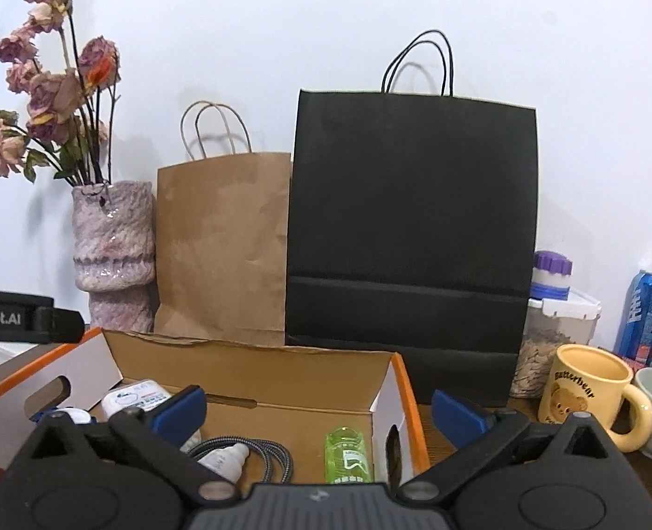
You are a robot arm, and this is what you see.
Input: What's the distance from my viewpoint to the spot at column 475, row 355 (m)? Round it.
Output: about 0.33 m
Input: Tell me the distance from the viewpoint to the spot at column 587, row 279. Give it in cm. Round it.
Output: about 41 cm
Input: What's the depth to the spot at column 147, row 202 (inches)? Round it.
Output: about 18 in
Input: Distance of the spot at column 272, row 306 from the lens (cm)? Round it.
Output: about 41 cm
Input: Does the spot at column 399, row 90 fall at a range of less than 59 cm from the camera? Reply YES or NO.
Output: YES
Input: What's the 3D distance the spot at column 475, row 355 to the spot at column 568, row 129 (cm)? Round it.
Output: about 35 cm
